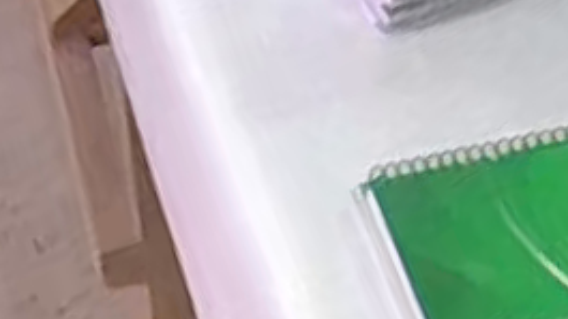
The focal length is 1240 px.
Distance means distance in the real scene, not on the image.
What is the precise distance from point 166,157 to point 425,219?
0.143 metres

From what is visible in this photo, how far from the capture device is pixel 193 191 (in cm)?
55.1

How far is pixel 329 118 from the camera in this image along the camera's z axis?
1.700ft

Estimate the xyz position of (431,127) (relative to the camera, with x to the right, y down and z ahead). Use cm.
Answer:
(6.0, -1.3, 50.8)

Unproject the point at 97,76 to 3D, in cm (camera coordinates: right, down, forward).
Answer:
(-18.7, -8.4, 125.1)

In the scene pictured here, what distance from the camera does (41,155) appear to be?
1.401 metres

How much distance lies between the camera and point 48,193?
1375 millimetres

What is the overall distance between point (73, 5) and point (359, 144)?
0.786 metres

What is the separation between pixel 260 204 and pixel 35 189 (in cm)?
89.8

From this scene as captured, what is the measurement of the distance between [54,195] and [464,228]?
95.0 cm

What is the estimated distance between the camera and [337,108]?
51.9 centimetres

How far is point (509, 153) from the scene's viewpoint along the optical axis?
0.503 metres

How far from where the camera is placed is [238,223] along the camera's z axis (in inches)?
20.71

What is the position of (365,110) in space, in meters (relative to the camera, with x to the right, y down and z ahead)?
(0.034, -0.020, 0.516)

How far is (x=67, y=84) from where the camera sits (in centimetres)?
125.6

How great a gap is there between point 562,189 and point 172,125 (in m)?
0.182

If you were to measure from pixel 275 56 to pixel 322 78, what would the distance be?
0.087ft

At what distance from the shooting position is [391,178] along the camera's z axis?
1.615 feet
